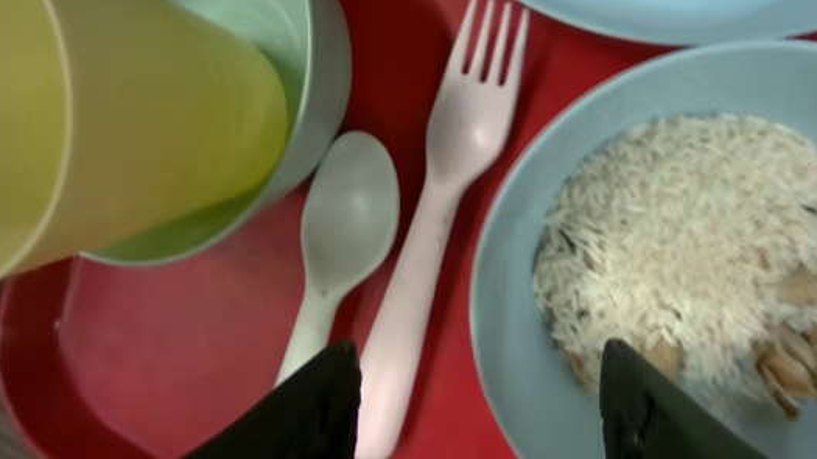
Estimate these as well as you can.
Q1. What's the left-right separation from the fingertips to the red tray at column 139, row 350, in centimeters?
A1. 13.6 centimeters to the left.

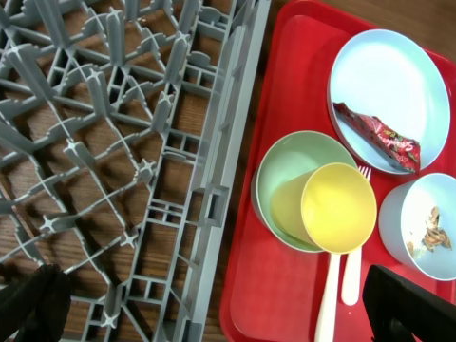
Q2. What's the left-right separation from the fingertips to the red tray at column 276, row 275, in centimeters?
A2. 6.5 centimeters to the right.

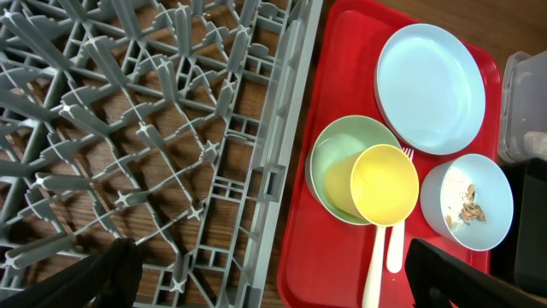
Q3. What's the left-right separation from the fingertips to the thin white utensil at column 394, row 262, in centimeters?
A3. 15.1 centimeters to the right.

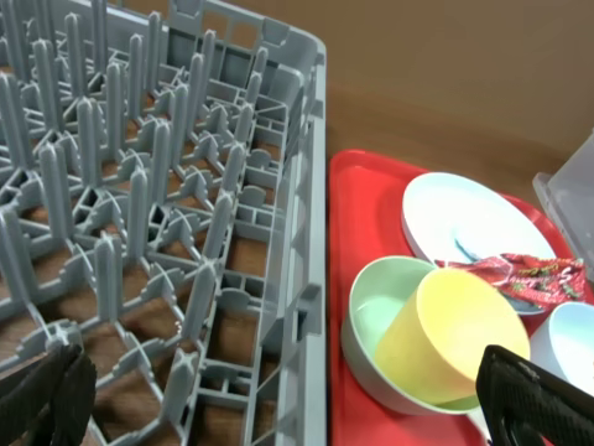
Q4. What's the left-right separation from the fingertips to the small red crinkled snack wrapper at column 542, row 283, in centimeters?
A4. 24.2 centimeters to the right.

